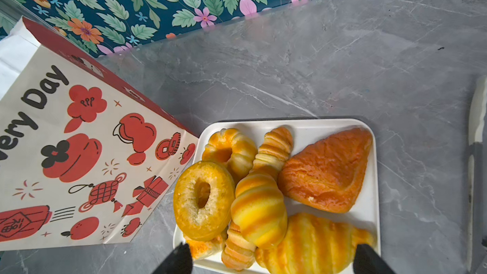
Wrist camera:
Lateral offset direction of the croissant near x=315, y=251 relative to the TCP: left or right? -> For the croissant near x=315, y=251, it's right.
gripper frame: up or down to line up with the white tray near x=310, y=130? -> To aim directly at the white tray near x=310, y=130, the end effector must shift, in its own frame, down.
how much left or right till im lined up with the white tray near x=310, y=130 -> 7 centimetres right to line up with the white tray near x=310, y=130.
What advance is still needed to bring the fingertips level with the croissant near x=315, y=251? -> Approximately 11 centimetres.
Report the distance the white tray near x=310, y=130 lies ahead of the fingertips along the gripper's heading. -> It's 27 centimetres.
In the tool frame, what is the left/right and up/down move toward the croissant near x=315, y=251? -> The sideways and vertical offset from the gripper's axis to the croissant near x=315, y=251 is 5 centimetres right and 15 centimetres down.
